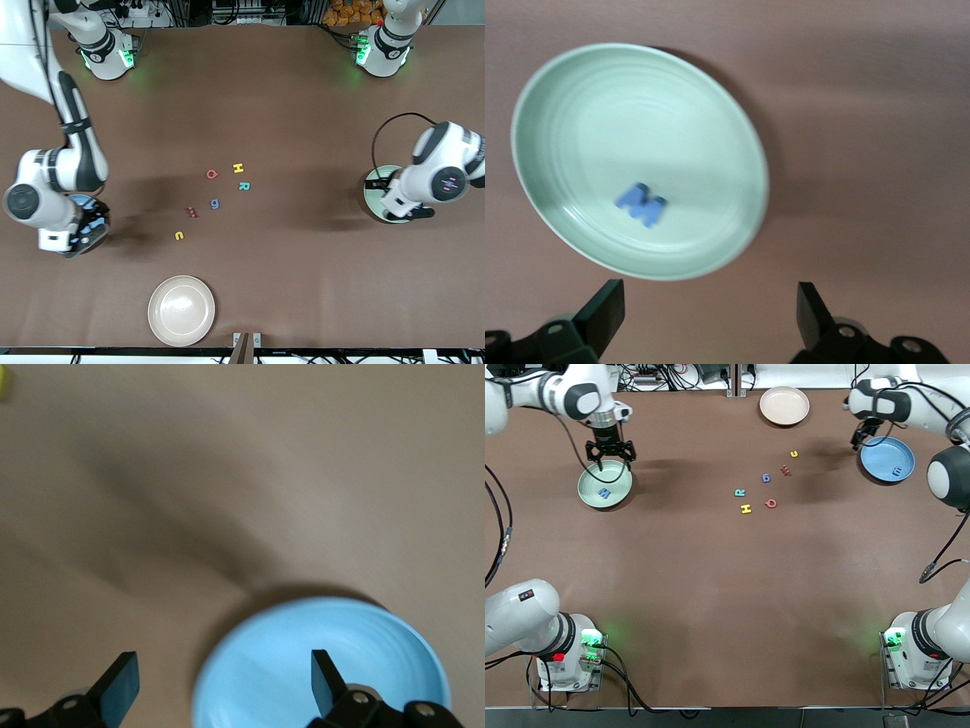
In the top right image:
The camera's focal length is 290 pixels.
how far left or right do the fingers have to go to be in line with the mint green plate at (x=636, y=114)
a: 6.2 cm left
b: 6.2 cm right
a
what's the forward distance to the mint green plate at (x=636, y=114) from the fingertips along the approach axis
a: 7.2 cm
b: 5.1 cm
a
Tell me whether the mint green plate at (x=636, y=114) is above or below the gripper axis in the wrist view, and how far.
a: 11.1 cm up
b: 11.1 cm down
a
